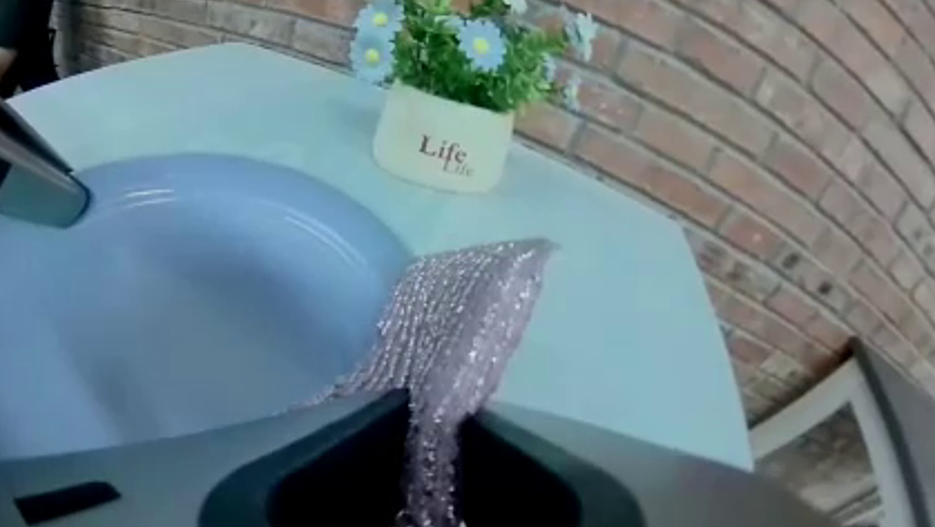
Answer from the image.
### The flower pot: how wide?
7.2cm

### Depth estimate for the flower pot, please.
26.3cm

### What is the longest measurement of the flower pot?
11.3cm

